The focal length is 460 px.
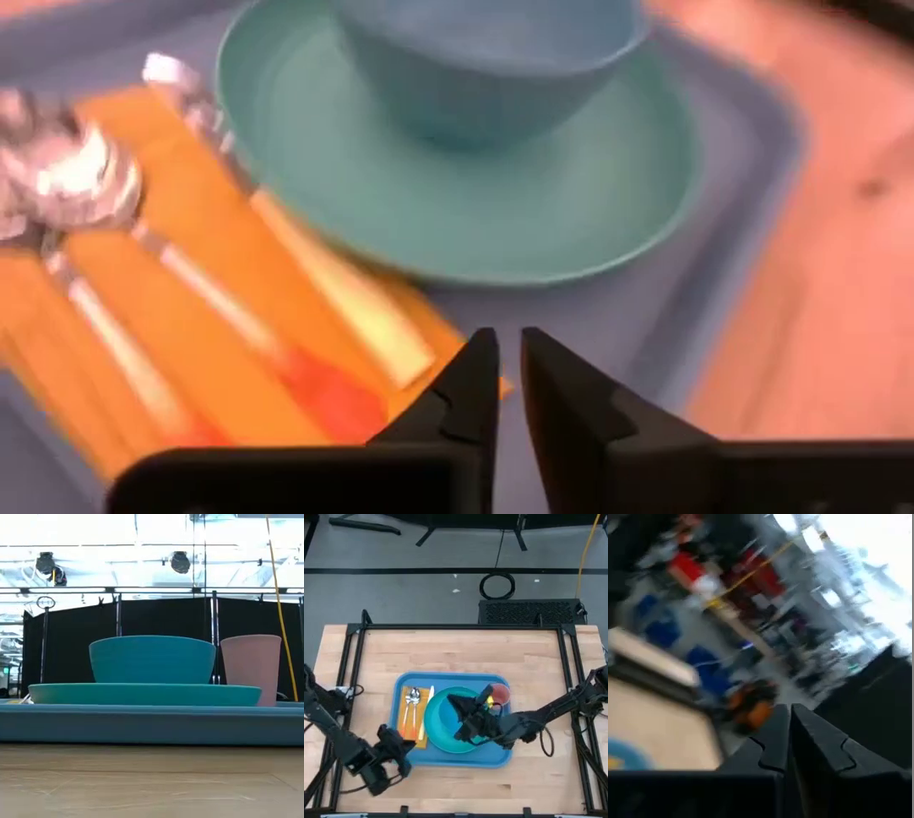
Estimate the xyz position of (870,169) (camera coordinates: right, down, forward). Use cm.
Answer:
(29.3, -6.6, 32.6)

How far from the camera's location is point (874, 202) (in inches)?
12.09

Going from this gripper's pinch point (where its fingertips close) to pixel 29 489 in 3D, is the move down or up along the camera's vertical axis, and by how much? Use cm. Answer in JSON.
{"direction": "down", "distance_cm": 5.3}

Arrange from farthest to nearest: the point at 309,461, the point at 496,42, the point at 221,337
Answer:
the point at 496,42 → the point at 221,337 → the point at 309,461

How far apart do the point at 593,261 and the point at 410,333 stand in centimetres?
9.2

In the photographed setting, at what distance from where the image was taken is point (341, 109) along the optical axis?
0.836ft

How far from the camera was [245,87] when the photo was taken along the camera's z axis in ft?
0.767

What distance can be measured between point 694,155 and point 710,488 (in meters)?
0.239

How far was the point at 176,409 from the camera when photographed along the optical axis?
0.158 meters

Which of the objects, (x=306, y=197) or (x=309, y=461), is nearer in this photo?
(x=309, y=461)

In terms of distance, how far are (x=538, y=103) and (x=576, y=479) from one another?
16.6 cm

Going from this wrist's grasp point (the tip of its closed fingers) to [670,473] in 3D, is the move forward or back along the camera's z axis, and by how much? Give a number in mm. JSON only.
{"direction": "back", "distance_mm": 67}

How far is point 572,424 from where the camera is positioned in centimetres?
6.8

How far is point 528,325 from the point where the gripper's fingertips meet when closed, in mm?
102

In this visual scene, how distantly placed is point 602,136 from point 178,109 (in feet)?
0.746

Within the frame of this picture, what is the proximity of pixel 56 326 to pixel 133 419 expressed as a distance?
4.7 centimetres

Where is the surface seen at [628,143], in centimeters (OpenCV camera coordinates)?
(9.7, -6.8, 26.6)

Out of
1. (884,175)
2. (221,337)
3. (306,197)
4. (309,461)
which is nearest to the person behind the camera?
(309,461)

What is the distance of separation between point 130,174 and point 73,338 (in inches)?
2.93

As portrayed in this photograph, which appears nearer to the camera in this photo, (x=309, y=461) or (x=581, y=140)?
(x=309, y=461)

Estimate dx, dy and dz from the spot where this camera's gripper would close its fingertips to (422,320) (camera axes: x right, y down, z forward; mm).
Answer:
(-26, 5, 85)

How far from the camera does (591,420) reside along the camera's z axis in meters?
0.064

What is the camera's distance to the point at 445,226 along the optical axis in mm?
225

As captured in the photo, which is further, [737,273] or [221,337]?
[737,273]

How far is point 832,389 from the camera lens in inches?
8.72

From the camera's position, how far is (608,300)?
0.223m

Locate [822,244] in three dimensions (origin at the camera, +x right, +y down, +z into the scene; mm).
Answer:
(219, -10, 276)
